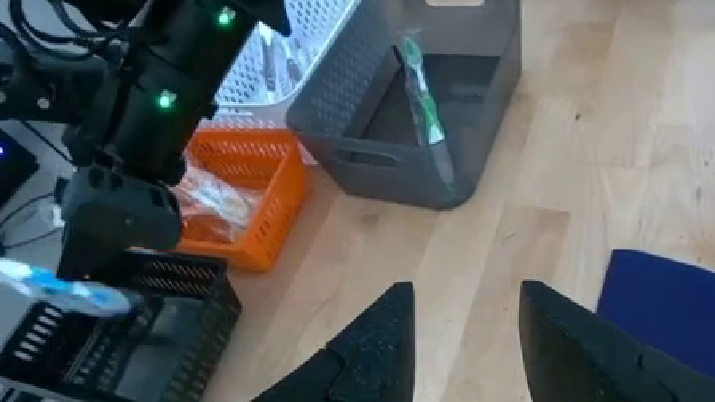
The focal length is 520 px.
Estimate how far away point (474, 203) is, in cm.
39.0
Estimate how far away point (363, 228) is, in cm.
40.3
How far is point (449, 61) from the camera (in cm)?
48.8
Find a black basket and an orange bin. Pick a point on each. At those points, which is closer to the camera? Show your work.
Black basket: pixel (133, 361), depth ≈ 38.4 cm
Orange bin: pixel (249, 157), depth ≈ 44.4 cm
Compare the depths: 38.4 < 44.4
Answer: black basket
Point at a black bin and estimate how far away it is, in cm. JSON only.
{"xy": [350, 115], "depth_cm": 45.5}
